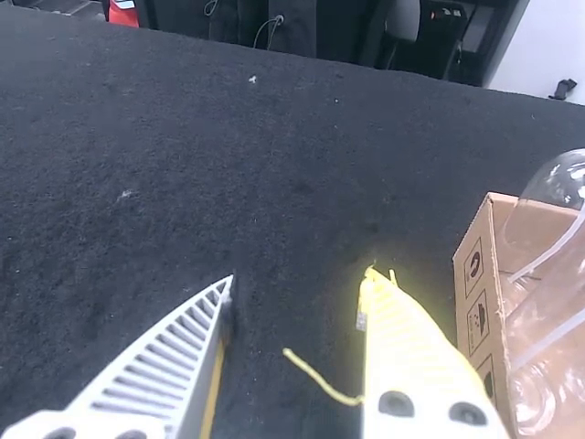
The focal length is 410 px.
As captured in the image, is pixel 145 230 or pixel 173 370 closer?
pixel 173 370

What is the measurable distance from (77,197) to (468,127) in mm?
345

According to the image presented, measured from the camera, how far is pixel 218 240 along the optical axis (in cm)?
28.0

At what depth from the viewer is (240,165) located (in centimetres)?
33.7

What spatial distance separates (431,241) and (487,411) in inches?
8.63

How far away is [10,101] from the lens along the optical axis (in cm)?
38.9

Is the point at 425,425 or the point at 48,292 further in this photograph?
the point at 48,292

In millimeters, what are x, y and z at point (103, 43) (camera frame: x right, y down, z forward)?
(-219, -205, 483)

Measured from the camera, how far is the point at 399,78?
45.9 cm

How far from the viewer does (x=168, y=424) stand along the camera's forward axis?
0.076 metres

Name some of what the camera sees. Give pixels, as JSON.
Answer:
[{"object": "pale wall", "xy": [548, 47]}]

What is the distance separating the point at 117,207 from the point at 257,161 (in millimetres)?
113

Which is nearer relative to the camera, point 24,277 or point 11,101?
point 24,277

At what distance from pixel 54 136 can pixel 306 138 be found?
0.708 feet

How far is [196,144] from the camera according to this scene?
0.354 meters

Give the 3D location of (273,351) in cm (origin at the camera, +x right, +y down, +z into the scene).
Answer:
(-1.0, 7.3, 22.8)

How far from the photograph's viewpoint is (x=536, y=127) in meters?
0.402

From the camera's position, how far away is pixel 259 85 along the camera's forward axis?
0.432 meters
